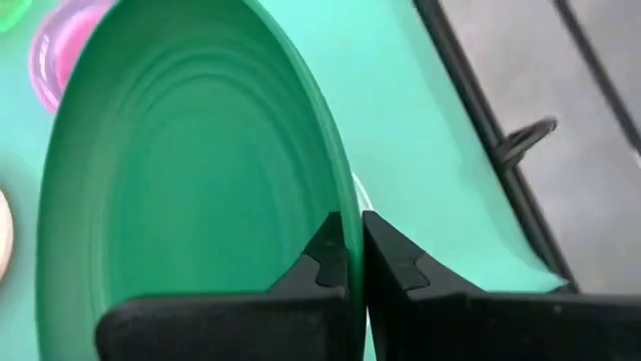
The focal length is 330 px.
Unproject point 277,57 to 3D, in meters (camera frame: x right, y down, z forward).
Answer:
(-0.015, -0.046, 0.121)

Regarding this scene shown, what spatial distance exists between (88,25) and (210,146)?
0.986 ft

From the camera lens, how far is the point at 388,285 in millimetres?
71

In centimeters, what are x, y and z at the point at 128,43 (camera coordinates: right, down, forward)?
(-10.0, -7.2, 16.9)

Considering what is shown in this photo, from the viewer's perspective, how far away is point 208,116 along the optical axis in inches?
5.85

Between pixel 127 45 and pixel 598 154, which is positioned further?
pixel 598 154

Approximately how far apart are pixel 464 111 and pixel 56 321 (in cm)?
39.6

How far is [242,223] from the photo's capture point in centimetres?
14.0

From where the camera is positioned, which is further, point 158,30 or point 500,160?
point 500,160

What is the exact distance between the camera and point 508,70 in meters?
1.210

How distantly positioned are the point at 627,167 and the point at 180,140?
167.5 cm

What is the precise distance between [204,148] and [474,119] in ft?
1.027

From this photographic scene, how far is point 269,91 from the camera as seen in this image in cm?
12.7

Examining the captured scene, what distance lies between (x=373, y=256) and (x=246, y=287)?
0.077m

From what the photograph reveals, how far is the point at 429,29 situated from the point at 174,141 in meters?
0.328

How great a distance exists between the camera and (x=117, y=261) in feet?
0.604

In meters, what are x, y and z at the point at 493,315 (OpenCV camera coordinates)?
(0.020, 0.015, 0.037)

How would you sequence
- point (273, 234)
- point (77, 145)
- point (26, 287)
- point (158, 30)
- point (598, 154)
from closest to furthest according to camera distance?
point (273, 234), point (158, 30), point (77, 145), point (26, 287), point (598, 154)

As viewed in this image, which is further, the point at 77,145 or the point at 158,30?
the point at 77,145

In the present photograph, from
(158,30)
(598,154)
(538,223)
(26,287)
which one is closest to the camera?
(158,30)

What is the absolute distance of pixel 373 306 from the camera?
83mm

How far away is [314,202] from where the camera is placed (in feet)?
0.384

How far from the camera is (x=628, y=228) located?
4.006 feet
